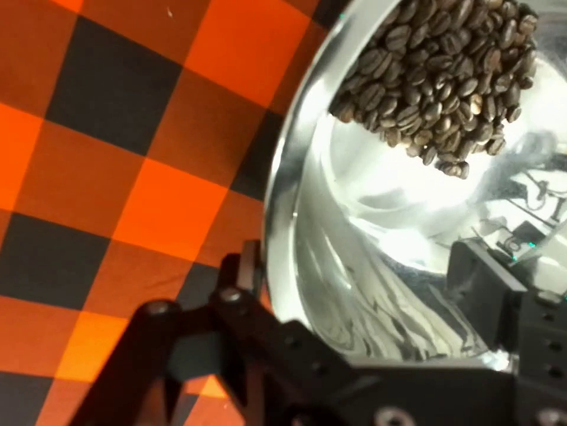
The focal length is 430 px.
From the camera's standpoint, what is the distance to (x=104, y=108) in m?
0.170

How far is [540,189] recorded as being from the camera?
8.78 inches

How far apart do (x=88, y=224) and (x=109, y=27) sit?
8.2 centimetres

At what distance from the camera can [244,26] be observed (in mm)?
175

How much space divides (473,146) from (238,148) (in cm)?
11.3

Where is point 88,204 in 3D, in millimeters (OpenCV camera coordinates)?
(-84, -4, 185)

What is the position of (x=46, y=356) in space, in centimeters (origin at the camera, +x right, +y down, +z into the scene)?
(-11.6, 7.0, 20.9)

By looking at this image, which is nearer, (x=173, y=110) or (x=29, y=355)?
(x=173, y=110)

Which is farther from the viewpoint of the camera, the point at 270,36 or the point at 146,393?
the point at 270,36

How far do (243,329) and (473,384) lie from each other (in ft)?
0.163

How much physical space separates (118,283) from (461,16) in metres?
0.192

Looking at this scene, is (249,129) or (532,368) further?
(249,129)

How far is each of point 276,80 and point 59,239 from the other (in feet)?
0.383

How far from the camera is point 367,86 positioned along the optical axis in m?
0.189

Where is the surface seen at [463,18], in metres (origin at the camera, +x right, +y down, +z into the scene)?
(0.074, -0.080, 0.181)

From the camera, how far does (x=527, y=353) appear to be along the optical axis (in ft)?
0.300

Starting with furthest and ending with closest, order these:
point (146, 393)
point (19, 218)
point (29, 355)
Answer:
point (29, 355) → point (19, 218) → point (146, 393)

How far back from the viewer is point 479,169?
0.733 feet

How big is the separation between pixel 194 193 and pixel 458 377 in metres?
0.141

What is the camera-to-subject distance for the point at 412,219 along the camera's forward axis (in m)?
0.224

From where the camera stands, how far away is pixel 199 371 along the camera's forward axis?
11.1cm

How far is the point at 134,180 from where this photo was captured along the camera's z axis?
18.7 centimetres

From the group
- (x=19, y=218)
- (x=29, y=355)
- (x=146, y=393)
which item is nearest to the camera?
(x=146, y=393)
